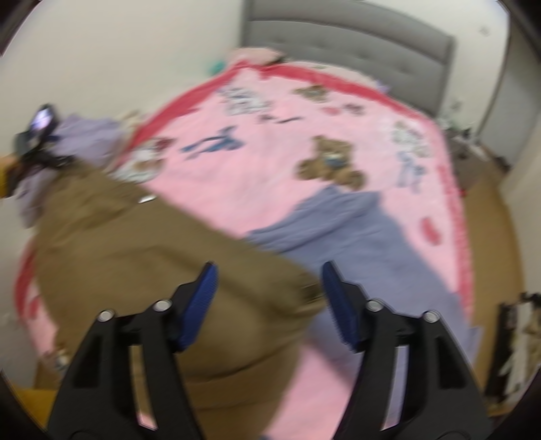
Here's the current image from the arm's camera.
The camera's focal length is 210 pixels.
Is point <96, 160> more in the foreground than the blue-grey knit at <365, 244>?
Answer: nope
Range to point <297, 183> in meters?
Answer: Estimated at 0.496m.
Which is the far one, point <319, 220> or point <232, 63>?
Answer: Point <232, 63> is deeper.
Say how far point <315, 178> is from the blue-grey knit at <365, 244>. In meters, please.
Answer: 0.221m or so.
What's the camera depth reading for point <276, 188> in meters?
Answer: I'd say 0.486m.
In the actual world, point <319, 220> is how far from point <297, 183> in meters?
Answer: Around 0.146m, point to point.
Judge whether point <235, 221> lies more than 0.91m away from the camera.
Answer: nope
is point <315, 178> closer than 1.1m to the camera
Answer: yep
